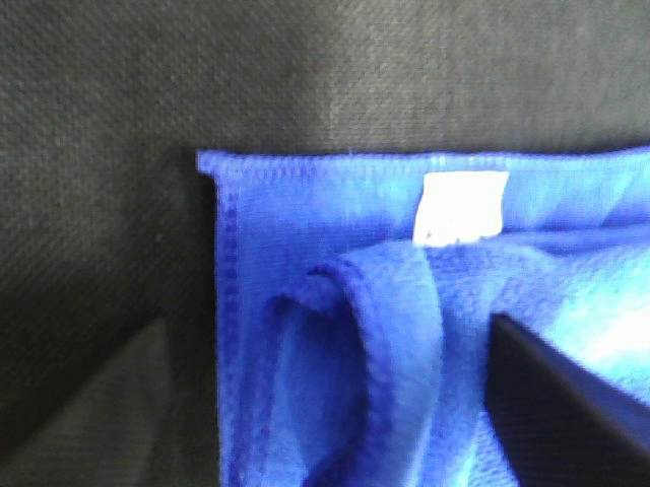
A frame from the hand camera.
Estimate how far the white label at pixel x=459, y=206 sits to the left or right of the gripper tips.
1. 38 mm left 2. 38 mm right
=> 2
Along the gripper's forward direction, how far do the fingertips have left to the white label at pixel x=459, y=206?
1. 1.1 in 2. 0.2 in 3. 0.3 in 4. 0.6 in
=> 1
